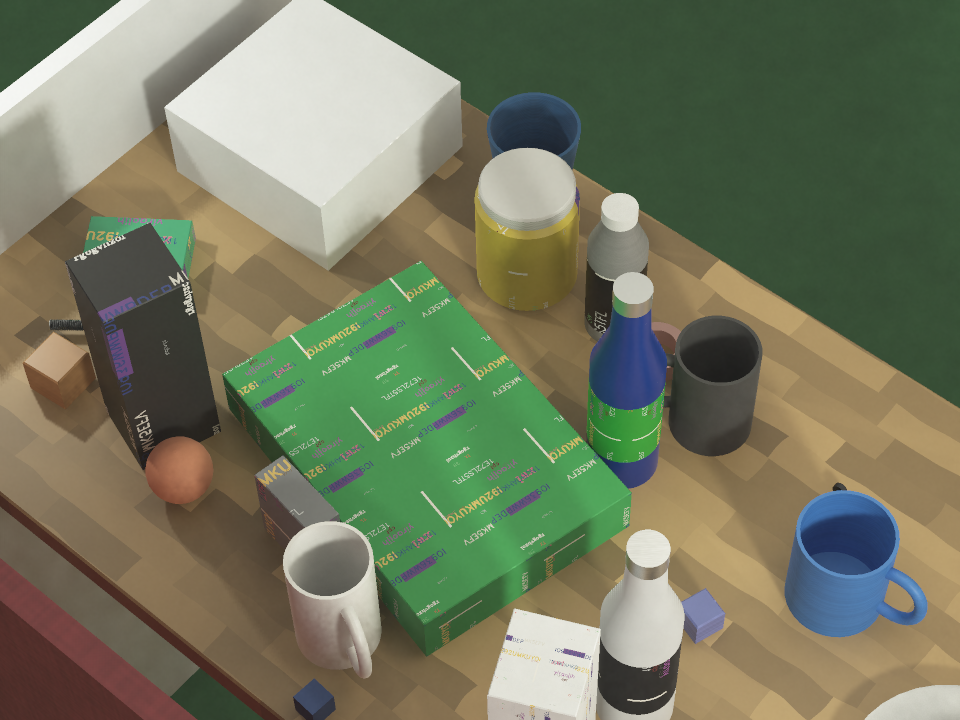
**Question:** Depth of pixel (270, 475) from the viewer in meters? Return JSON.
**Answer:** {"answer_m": 1.7}

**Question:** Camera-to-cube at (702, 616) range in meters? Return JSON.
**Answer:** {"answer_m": 1.7}

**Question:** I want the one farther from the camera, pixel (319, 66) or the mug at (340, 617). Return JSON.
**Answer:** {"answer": "pixel (319, 66)"}

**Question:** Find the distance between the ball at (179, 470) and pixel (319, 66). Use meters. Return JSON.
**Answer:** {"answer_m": 0.4}

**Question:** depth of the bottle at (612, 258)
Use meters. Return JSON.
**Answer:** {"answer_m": 1.8}

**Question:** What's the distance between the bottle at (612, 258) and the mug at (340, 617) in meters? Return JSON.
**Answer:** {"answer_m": 0.4}

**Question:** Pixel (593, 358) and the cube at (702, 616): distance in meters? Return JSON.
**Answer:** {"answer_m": 0.2}

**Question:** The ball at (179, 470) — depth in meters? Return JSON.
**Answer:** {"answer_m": 1.7}

